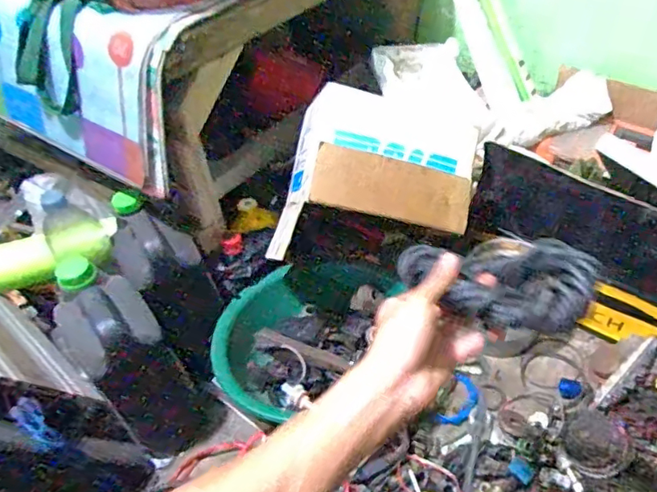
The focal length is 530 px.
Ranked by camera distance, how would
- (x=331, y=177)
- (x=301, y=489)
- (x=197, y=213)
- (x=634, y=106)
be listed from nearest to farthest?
(x=301, y=489) < (x=331, y=177) < (x=197, y=213) < (x=634, y=106)

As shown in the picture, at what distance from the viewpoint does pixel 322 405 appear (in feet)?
1.262

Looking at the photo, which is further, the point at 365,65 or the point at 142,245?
the point at 365,65

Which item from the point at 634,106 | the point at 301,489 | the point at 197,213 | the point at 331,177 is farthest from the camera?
the point at 634,106

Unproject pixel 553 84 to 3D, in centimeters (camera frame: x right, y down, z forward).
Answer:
(50.9, -36.8, 113.6)

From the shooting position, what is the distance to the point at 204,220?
3.036ft

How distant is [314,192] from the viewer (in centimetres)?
80.3

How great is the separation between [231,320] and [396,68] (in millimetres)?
617

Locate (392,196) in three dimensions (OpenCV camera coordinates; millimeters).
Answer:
(102, -79, 827)

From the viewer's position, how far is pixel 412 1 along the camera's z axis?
108.1 cm

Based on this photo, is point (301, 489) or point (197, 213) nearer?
point (301, 489)

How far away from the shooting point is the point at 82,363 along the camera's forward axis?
0.902 m

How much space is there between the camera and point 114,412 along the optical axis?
820mm

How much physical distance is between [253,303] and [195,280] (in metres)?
0.116

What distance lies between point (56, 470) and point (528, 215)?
2.656 feet

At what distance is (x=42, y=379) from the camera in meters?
0.867

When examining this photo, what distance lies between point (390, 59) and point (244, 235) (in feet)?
1.602

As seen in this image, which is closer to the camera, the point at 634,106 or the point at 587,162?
the point at 587,162

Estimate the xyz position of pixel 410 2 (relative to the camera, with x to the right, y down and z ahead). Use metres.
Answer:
(0.172, -0.511, 1.080)

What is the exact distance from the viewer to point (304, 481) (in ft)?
1.180

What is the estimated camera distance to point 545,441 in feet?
2.798

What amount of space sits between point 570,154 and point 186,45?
729 millimetres

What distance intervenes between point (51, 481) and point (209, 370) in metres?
0.254
